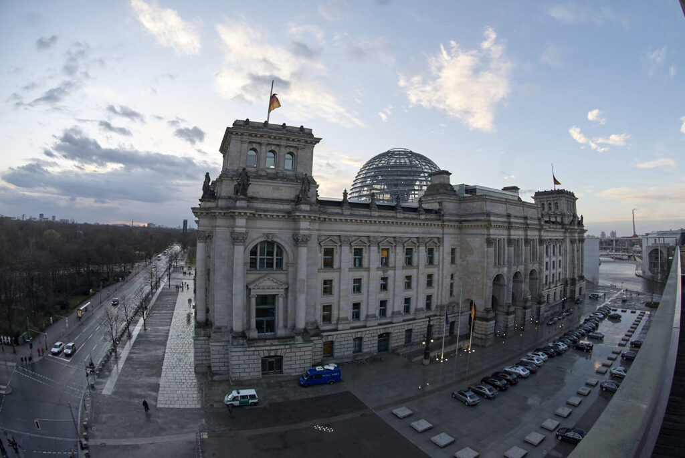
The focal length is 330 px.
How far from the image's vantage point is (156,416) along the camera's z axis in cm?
2873

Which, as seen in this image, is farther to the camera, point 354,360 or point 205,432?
point 354,360

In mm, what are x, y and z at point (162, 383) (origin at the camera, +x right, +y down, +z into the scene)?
(-18896, 16197, 34969)

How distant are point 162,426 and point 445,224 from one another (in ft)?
136

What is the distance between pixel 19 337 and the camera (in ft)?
159

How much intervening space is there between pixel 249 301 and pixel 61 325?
44.7 metres

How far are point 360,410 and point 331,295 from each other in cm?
1382

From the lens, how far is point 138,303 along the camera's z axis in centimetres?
6812

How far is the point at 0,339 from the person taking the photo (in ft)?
155

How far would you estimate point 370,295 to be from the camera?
43156mm

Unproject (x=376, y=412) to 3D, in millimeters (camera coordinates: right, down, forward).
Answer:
(3079, 16439, 29812)

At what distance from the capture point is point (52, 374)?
126ft

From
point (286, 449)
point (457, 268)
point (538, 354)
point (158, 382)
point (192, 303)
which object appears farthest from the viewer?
point (192, 303)

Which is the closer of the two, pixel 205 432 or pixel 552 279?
pixel 205 432

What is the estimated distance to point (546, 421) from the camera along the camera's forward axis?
28.3m

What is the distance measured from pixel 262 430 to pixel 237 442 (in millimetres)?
2110

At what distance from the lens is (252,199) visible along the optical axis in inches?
1393

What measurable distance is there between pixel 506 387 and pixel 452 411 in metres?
8.58

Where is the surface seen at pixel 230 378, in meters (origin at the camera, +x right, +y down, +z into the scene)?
(-11.47, 15.27, 34.16)

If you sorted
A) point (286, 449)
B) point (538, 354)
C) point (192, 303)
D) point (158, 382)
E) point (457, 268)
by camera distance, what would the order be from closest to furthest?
point (286, 449) < point (158, 382) < point (538, 354) < point (457, 268) < point (192, 303)

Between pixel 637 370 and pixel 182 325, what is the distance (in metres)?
60.6

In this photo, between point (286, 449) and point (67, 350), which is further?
point (67, 350)

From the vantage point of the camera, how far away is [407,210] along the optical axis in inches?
1881
